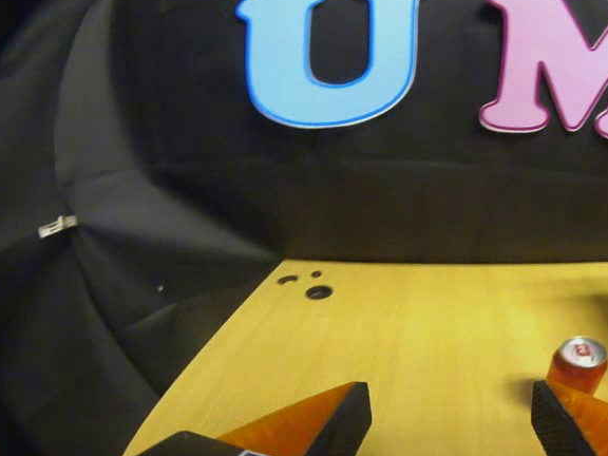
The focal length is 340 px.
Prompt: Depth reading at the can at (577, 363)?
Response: 22 centimetres

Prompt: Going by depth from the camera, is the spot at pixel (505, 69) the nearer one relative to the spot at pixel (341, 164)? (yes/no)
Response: yes

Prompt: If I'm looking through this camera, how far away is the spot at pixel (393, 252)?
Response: 64 centimetres

